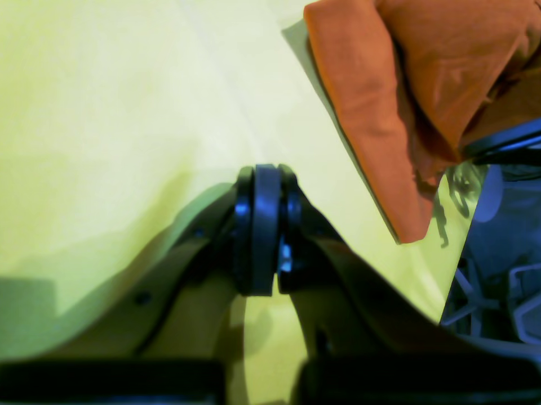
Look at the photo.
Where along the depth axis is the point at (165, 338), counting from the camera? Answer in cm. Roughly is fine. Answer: That's 6cm.
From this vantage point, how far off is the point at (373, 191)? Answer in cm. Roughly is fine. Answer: Depth: 21cm.
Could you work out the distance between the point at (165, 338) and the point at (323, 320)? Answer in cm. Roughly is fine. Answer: Looks like 4cm.
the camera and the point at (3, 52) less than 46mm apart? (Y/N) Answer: N
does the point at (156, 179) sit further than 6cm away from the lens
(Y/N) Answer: Y
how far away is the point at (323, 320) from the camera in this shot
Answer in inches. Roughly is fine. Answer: That's 3in.
